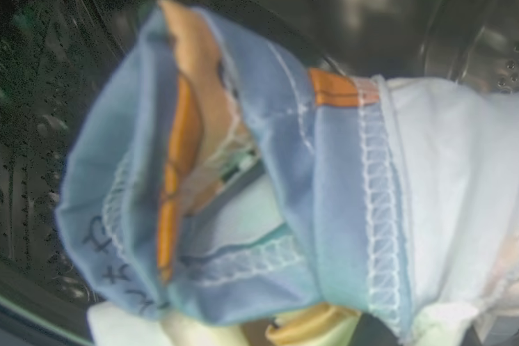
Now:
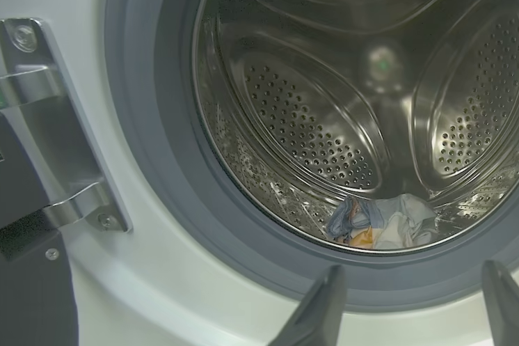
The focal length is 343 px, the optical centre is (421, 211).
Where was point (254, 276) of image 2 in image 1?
out of view
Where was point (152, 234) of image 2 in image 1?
out of view
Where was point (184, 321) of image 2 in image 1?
out of view
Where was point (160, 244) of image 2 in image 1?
out of view
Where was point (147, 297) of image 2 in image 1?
out of view
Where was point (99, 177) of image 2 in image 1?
out of view
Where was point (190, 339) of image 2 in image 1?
out of view
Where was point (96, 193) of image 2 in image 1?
out of view
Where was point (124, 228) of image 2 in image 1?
out of view
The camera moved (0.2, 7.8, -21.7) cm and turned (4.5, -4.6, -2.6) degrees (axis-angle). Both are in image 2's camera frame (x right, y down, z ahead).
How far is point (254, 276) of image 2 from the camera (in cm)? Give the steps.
Same point in image 1: out of view, so can't triangulate
Depth by eye ~ 28.1 cm
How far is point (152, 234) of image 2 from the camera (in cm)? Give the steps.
Same point in image 1: out of view, so can't triangulate
Depth by eye ~ 25.1 cm
